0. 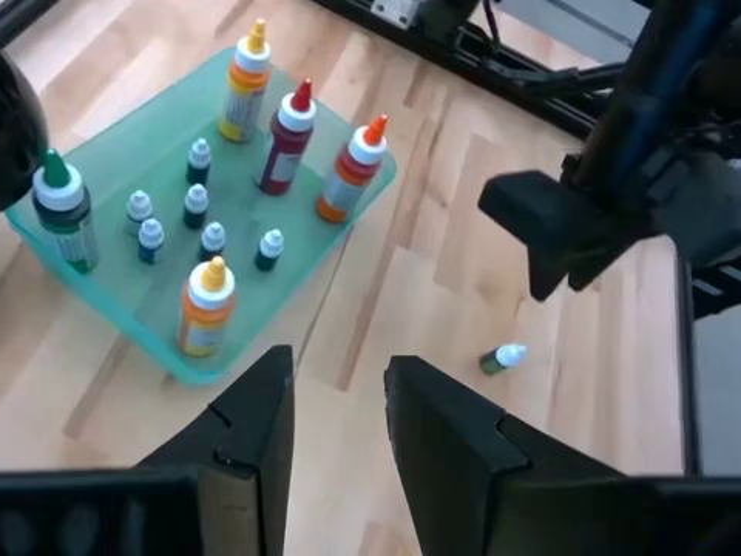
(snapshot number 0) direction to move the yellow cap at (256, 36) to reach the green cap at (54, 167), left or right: left
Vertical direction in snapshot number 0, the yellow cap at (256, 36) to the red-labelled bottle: down.
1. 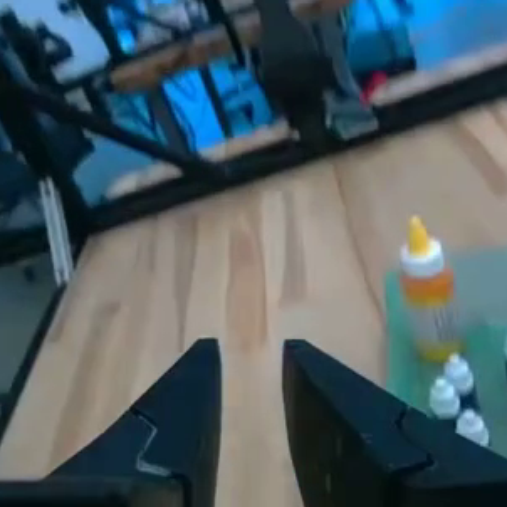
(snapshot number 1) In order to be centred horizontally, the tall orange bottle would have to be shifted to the left.
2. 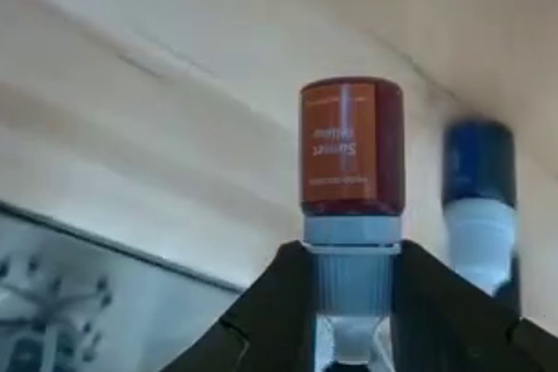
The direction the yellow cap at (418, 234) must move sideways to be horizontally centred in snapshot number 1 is left.
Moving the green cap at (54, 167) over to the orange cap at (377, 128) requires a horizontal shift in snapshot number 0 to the right.
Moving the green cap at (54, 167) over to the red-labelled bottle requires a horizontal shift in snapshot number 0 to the right.
